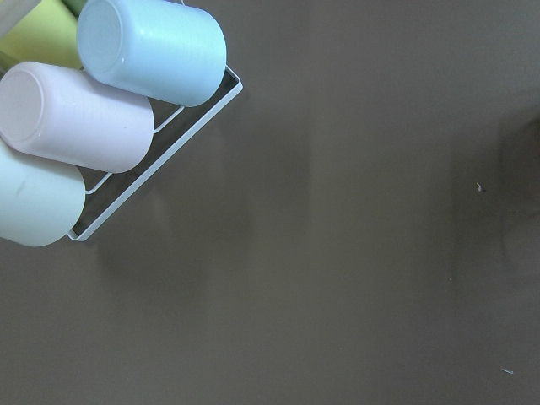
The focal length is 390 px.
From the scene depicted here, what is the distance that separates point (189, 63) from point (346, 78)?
0.579ft

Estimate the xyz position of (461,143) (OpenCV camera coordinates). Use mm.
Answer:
(183, -59, 374)

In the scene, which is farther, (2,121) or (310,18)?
(310,18)

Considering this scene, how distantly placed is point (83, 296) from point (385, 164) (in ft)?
1.064

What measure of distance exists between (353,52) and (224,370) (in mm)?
336

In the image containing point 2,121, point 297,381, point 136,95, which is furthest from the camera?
point 297,381

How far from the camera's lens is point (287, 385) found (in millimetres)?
359

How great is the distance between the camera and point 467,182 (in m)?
0.368

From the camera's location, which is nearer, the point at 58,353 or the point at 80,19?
the point at 80,19

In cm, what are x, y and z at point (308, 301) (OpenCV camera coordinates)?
(3.6, 9.1, 36.7)

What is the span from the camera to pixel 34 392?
0.381 m

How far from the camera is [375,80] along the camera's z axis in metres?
0.391

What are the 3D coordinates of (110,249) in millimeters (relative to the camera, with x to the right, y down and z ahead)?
(-160, 45, 394)

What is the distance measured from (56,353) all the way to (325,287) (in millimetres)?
270

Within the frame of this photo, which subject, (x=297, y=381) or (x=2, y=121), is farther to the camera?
(x=297, y=381)

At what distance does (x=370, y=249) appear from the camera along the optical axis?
369mm

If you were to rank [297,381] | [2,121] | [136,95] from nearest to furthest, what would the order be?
[2,121] → [136,95] → [297,381]

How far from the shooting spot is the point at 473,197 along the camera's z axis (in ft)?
1.201

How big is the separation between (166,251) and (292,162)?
152 mm

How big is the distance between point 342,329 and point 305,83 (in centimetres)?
24.2

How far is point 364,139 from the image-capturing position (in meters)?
0.384

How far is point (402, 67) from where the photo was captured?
39.0cm

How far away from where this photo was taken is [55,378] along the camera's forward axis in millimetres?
381
